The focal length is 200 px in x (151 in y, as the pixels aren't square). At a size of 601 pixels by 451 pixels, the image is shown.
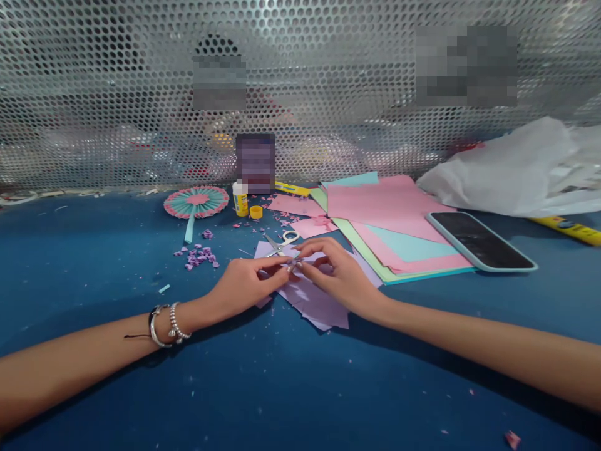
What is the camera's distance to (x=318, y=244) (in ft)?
0.86

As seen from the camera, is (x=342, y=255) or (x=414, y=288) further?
(x=414, y=288)

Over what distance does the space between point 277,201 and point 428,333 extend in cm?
35.0

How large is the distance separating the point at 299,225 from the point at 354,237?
9.8 centimetres

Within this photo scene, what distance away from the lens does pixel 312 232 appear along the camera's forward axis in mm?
380

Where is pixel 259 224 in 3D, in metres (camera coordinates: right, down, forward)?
(-0.081, -0.002, 0.378)

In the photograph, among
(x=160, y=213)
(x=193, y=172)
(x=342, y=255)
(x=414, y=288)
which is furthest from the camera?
(x=193, y=172)

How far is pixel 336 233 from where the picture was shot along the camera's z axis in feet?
1.28

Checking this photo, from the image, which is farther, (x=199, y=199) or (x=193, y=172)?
(x=193, y=172)

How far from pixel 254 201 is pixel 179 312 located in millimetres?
320

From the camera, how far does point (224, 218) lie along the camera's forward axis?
37.9cm

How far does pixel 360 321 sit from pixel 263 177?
1.214 feet

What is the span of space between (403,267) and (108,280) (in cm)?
44.4

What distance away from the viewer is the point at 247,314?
0.24 meters

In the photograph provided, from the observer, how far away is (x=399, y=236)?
0.40m

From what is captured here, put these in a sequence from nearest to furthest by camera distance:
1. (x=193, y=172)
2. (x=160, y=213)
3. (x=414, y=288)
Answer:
(x=414, y=288) → (x=160, y=213) → (x=193, y=172)

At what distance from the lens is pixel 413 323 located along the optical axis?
23.1cm

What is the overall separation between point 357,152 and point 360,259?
19.82 inches

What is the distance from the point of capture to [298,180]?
1.684 feet

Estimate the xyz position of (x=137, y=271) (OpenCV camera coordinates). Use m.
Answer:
(-0.250, 0.096, 0.256)

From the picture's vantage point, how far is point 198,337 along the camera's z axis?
208 millimetres

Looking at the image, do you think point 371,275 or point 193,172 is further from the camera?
point 193,172

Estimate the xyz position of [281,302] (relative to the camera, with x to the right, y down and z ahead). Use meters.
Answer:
(-0.026, 0.136, 0.262)
